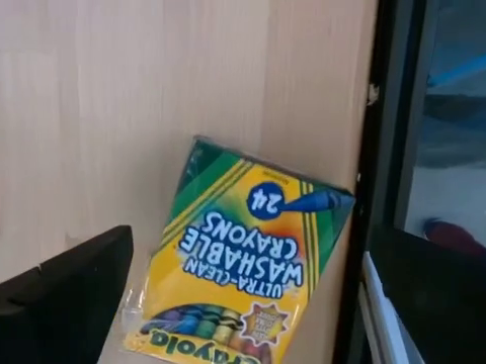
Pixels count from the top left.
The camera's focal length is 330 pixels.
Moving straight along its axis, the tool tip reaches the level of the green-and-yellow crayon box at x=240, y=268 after 0.8 inches.
